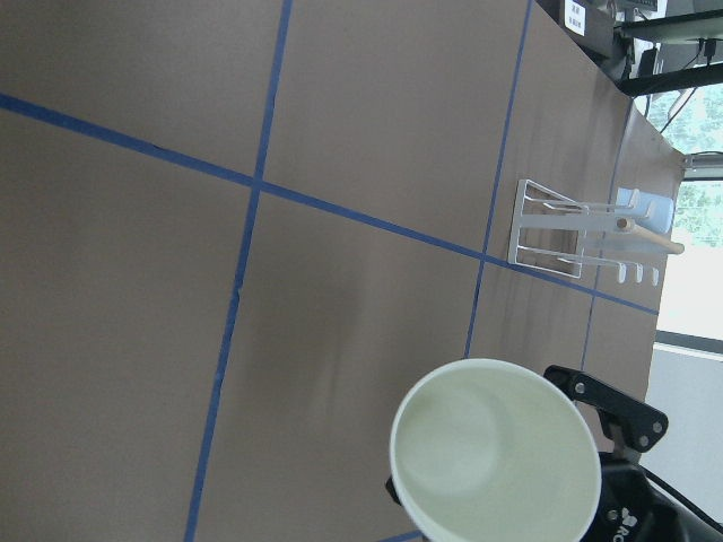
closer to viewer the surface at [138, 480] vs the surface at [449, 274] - the surface at [138, 480]
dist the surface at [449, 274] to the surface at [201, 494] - 39 cm
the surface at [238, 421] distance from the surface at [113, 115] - 29 cm
